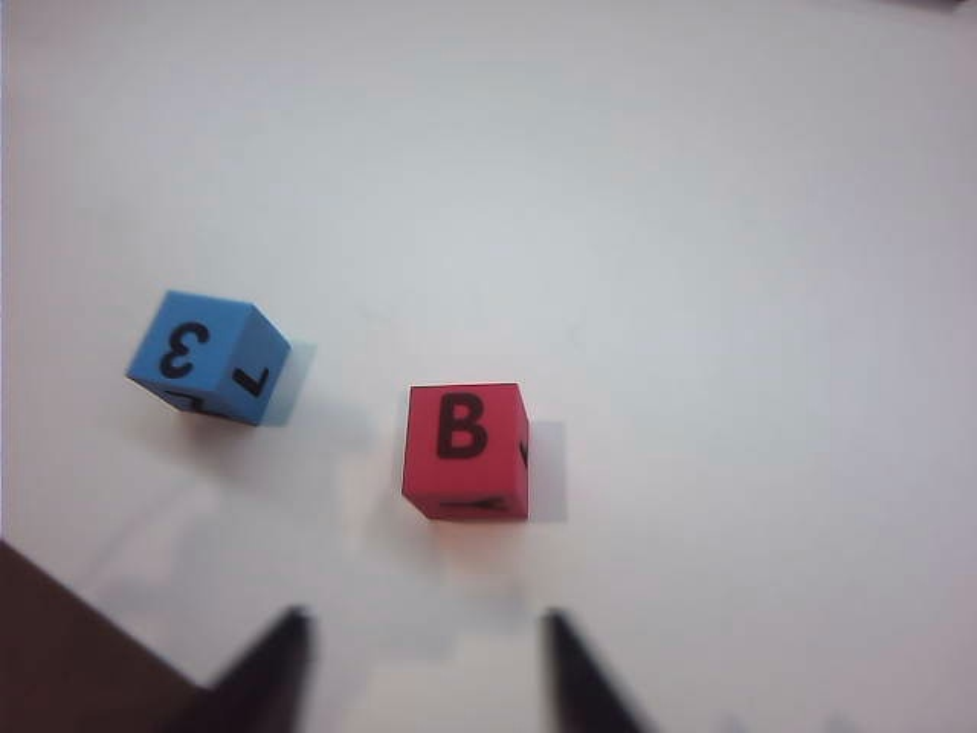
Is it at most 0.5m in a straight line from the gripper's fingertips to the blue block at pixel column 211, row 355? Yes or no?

Yes

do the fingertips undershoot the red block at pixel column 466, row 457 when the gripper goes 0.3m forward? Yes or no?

No

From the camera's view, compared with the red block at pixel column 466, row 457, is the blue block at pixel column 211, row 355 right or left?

left

